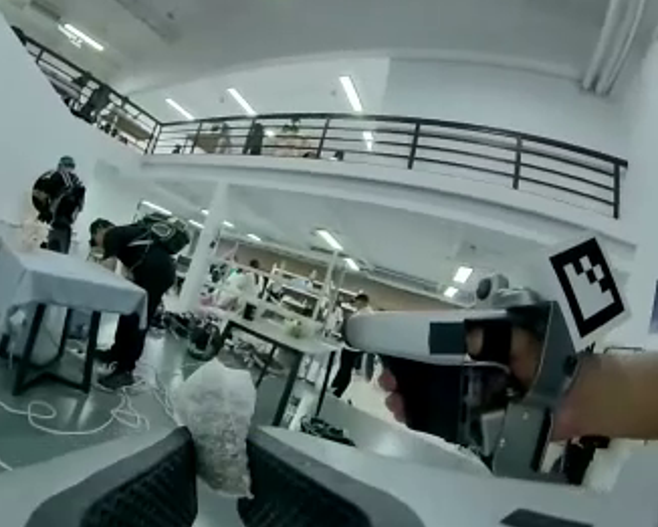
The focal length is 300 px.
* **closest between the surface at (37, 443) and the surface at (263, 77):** The surface at (37, 443).
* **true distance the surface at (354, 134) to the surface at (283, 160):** 1.47 meters.
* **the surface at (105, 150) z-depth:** 5.66 meters.
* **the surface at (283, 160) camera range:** 5.34 meters.
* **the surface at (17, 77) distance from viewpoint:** 2.40 meters.
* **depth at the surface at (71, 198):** 3.09 meters.
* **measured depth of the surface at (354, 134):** 5.75 meters.
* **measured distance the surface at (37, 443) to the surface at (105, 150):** 7.03 meters.
